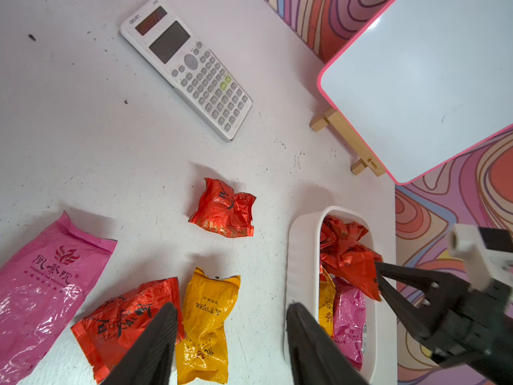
With a depth crop keeping only points farther than some threshold, which of the calculator or the pink sachet at 17,314 could be kept while the other is removed? -> the calculator
To crop this photo so the calculator is cut out but the pink sachet at 17,314 stays in, which side should be trimmed: left or right? -> right
If the photo is cropped starting at the upper edge, would the pink sachet at 17,314 be removed before the calculator? -> no
Counting pixel columns from the left edge, does the pink sachet at 17,314 sit in a higher-numbered column than the calculator? -> no
